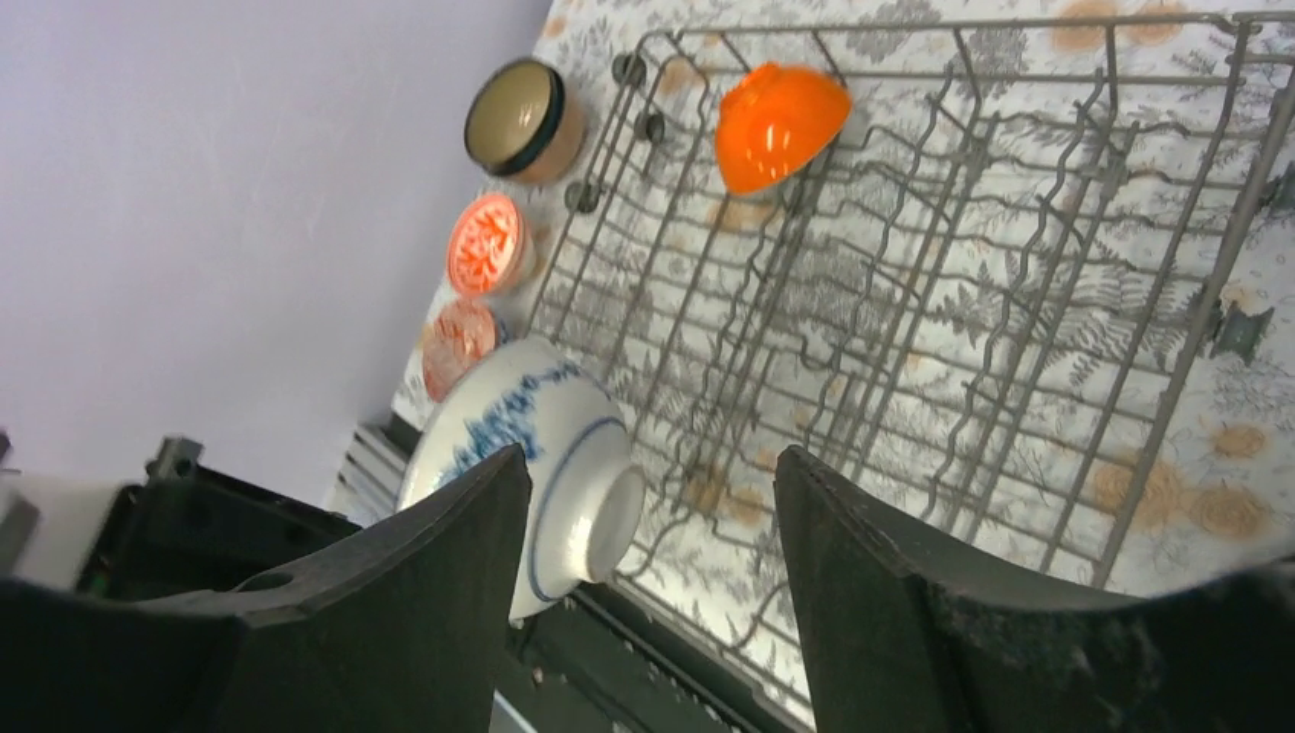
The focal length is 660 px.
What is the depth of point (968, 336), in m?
0.449
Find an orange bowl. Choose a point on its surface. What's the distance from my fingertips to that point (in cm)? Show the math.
Where the fingertips would meet: pixel (650, 455), depth ~ 14.9 cm
Orange bowl: pixel (779, 124), depth ~ 48.3 cm
Ahead = object depth - fingertip depth = 48.3 - 14.9 = 33.4 cm
Right of the fingertips ~ 9.3 cm
Down from the fingertips ~ -20.1 cm
Straight-line distance = sqrt(ahead**2 + right**2 + down**2) = sqrt(33.4**2 + 9.3**2 + (-20.1)**2) = 40.1 cm
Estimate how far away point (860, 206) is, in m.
0.514
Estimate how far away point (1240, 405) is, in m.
0.360
